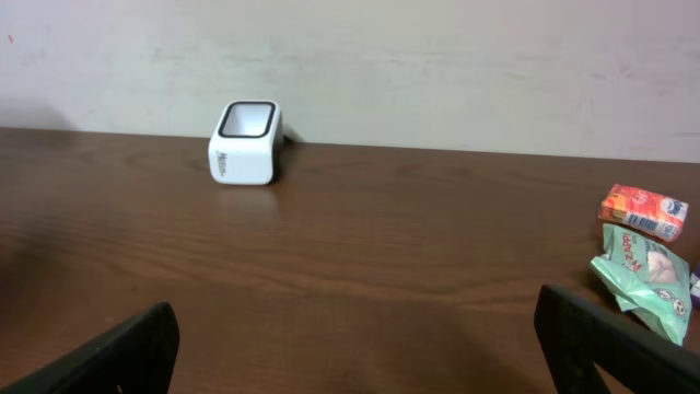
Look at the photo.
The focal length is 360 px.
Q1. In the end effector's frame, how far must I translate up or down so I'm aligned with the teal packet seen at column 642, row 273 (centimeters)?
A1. down: 12.2

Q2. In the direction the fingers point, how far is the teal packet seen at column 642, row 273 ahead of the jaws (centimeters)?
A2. 18.7

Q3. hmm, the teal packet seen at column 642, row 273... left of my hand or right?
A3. right

